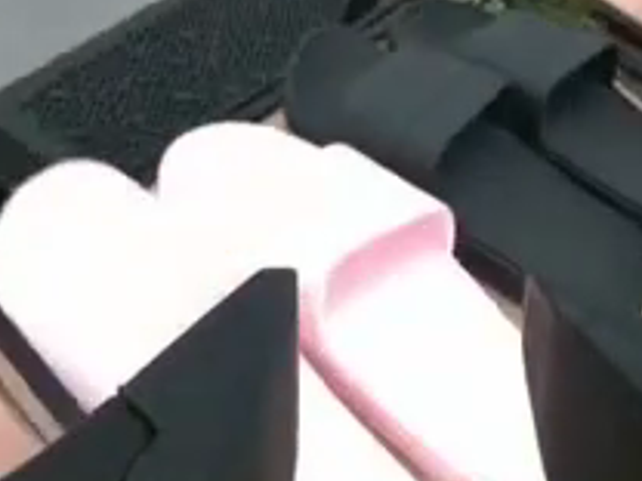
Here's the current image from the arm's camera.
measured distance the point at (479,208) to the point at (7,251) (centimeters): 23.1
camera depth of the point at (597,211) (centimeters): 52.5
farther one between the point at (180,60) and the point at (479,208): point at (180,60)
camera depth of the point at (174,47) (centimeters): 117.7
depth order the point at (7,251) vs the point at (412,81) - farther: point at (412,81)
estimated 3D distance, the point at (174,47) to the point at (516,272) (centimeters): 77.5
